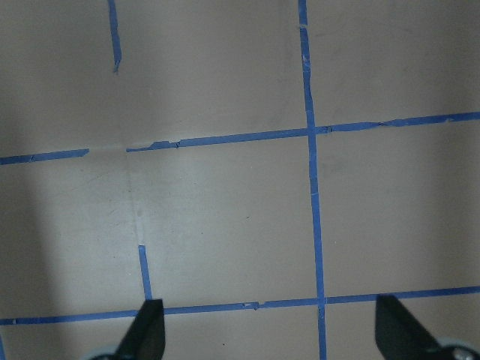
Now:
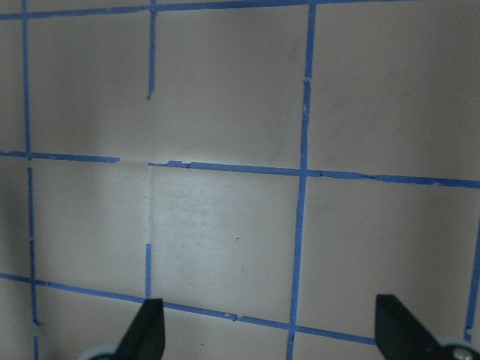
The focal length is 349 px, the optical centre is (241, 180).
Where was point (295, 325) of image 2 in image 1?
[323, 298]
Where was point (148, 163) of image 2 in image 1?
[127, 150]
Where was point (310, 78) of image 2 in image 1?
[305, 25]
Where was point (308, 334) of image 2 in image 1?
[340, 304]
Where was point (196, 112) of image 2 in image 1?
[178, 79]
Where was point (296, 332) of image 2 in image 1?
[326, 305]
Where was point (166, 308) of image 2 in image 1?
[176, 313]
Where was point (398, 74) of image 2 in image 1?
[397, 10]
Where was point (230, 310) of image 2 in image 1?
[250, 298]
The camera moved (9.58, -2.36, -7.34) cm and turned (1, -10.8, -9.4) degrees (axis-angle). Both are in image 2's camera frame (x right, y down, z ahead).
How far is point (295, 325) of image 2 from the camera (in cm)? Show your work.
Match in image 1: (323, 298)
Lens distortion: small
Without the rotation = (323, 298) rotated by (-1, 10.8, 9.4) degrees = (374, 330)
Shift in x = 374 - 295 = 79 px
Pixels from centre = 374 - 241 = 133 px
Depth = (focal length * move right - pixels from centre * move ahead) / shift = (349 * 9.58 - 133 * (-7.34)) / 79 = (3343.42 - (-976.22)) / 79 = 4319.64 / 79 = 54.7 cm
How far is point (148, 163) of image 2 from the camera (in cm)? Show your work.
Match in image 1: (127, 150)
Lens distortion: small
Without the rotation = (127, 150) rotated by (-1, 10.8, 9.4) degrees = (202, 145)
Shift in x = 202 - 148 = 54 px
Pixels from centre = 202 - 241 = -39 px
Depth = (focal length * move right - pixels from centre * move ahead) / shift = (349 * 9.58 - (-39) * (-7.34)) / 54 = (3343.42 - 286.26) / 54 = 3057.16 / 54 = 56.6 cm
